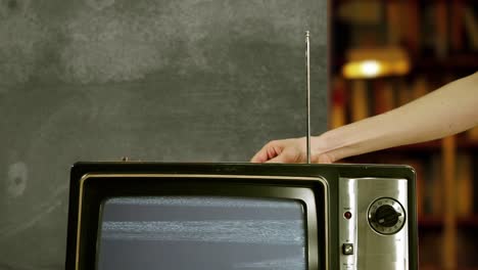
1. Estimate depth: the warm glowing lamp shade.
~3.04 metres
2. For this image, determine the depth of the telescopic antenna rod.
~1.56 metres
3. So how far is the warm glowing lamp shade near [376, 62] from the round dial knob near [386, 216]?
~1.61 metres
